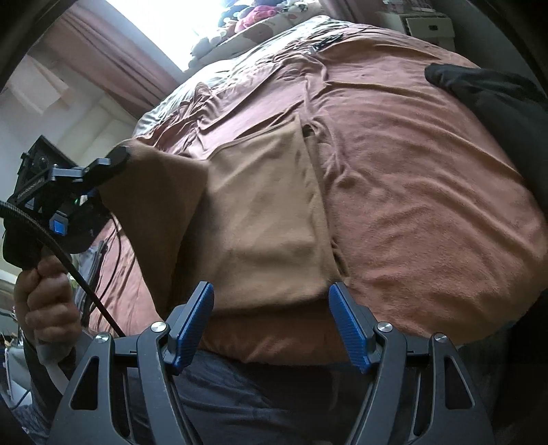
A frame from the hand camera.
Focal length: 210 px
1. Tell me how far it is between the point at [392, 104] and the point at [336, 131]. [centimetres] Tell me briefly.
Around 11.3 cm.
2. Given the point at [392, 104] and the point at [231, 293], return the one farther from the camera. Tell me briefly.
It's the point at [392, 104].
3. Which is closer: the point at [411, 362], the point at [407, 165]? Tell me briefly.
The point at [411, 362], it seems.
